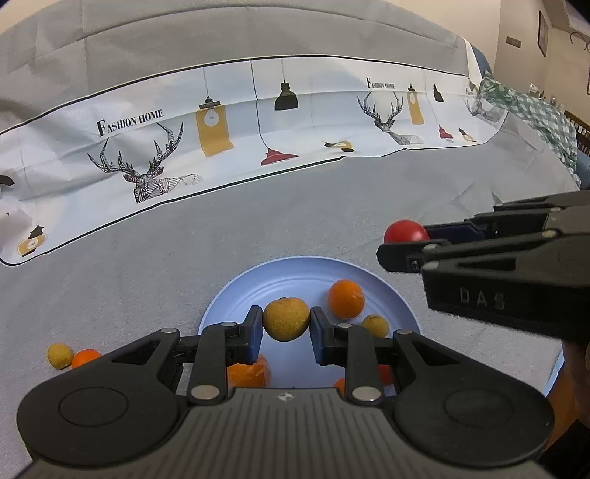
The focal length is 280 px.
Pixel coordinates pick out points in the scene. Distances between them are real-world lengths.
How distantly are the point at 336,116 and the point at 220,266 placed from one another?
493mm

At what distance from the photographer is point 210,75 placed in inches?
17.24

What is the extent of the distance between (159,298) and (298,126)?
18.84 inches

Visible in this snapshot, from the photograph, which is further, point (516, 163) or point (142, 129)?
point (516, 163)

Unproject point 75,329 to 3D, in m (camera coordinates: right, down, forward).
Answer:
(-0.233, 0.091, 0.224)

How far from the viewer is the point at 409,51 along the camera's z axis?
25.03 inches

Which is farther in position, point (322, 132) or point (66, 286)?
point (322, 132)

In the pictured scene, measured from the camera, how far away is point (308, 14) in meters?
0.456

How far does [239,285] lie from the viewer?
0.873 ft

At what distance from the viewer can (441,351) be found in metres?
0.077

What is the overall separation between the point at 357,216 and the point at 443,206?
180 millimetres

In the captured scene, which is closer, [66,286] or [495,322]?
[495,322]

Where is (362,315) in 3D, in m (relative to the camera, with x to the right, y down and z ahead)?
(0.074, 0.068, 0.262)

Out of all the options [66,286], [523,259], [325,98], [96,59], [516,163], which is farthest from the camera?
[516,163]

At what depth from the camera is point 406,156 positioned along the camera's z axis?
22.73 inches

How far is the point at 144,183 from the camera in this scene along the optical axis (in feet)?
1.415

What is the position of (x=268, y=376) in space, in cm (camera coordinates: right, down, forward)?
(-1.6, 10.4, 20.3)

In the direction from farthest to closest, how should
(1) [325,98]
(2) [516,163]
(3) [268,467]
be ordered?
1. (2) [516,163]
2. (1) [325,98]
3. (3) [268,467]

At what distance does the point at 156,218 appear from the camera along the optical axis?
1.214 feet

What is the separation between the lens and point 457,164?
22.73 inches

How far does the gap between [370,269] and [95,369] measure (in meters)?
0.303

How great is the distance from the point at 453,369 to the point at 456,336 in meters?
0.234

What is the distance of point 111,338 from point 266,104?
0.508m
